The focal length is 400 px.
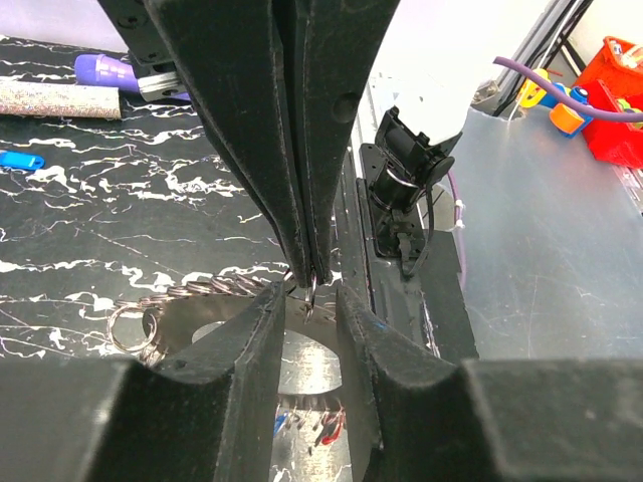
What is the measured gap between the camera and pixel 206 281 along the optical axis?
429 mm

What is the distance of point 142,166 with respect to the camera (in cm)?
49.7

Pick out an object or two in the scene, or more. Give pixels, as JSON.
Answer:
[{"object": "keyring", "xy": [192, 293]}]

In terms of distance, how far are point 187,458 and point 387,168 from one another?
0.47 metres

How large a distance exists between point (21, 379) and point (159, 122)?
0.57 meters

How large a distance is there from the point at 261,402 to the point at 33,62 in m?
0.68

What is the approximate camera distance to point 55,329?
37.2cm

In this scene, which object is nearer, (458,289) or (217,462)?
(217,462)

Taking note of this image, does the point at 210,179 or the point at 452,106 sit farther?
the point at 210,179

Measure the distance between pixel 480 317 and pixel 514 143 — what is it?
38.0 cm

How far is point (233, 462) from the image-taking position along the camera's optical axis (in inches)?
2.66

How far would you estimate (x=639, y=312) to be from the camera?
0.54m

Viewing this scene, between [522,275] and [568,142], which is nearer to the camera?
[522,275]

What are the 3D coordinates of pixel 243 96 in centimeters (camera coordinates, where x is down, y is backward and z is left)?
(-3.4, -9.0, 1.6)

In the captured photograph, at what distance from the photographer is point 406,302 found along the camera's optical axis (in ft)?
1.55

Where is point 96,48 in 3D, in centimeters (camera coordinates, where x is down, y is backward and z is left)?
(-31.2, -61.9, 34.6)

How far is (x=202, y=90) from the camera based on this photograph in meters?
0.09

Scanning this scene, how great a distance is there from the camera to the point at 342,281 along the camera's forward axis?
47.7 cm
